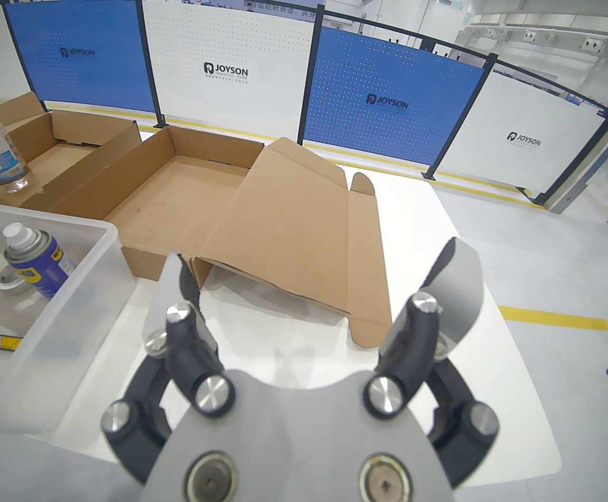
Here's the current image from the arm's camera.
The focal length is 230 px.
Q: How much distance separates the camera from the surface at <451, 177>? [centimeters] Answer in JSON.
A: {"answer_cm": 244.0}
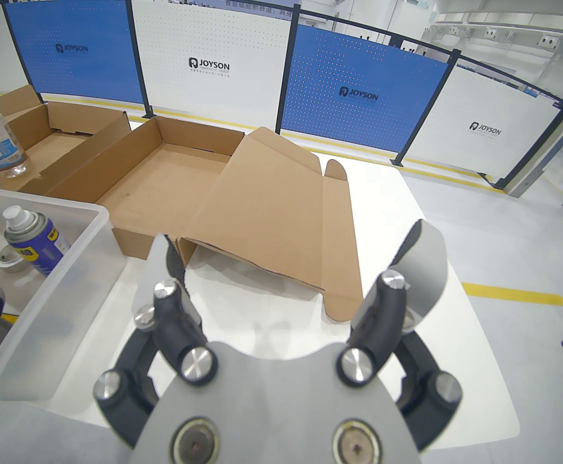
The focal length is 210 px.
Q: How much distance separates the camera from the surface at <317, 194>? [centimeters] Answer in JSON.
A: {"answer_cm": 44.1}
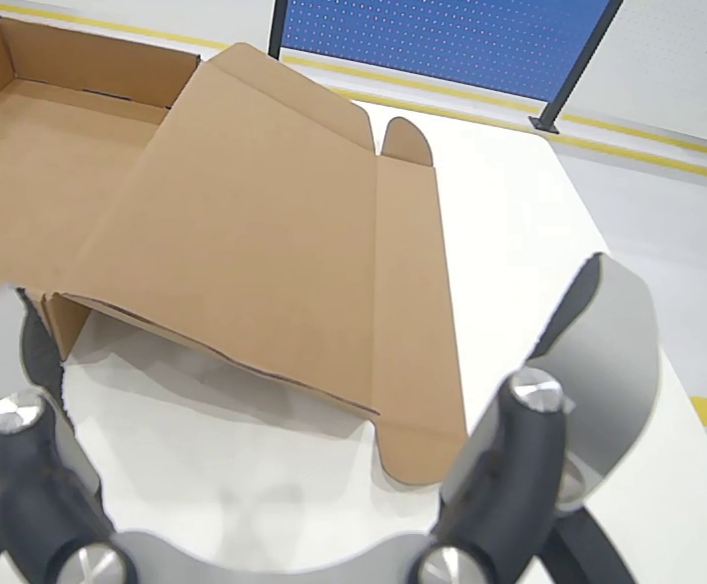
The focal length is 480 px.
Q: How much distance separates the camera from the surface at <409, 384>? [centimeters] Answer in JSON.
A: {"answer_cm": 33.7}
